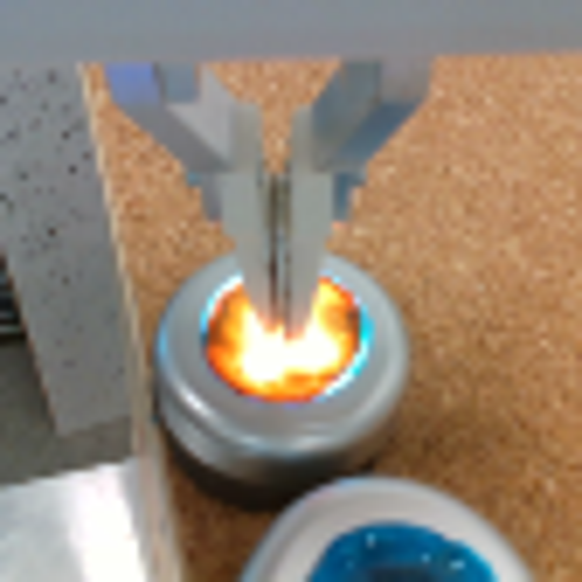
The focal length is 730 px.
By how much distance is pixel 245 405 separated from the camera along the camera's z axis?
0.569ft

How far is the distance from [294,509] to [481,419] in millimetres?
84

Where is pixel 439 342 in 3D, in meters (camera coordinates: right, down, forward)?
(0.046, 0.017, 0.238)

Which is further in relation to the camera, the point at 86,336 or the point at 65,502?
the point at 86,336

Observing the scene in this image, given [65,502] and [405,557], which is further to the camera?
[65,502]

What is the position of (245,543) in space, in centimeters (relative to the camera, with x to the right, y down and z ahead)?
(-1.4, 6.6, 19.1)

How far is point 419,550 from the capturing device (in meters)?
0.15

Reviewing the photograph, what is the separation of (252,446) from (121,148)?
15.1 cm

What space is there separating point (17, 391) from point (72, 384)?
0.23m

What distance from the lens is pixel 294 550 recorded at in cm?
15.3

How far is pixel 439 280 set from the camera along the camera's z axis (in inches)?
9.98

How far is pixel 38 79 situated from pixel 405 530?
3.122 ft

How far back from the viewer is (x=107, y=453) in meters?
1.52

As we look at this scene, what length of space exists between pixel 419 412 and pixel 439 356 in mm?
22

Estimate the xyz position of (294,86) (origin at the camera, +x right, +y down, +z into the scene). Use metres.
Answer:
(-0.002, -0.088, 0.312)

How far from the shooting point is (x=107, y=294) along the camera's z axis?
4.191 feet

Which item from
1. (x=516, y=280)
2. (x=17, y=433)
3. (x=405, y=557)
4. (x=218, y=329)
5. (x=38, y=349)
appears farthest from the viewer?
(x=17, y=433)

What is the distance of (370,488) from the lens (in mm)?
165

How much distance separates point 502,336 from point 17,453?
4.747 ft

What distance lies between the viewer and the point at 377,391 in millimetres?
181

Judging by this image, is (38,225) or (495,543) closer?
(495,543)

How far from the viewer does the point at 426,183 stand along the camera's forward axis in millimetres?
283

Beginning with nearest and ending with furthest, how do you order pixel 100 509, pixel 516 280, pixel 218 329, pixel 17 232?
pixel 218 329, pixel 516 280, pixel 100 509, pixel 17 232
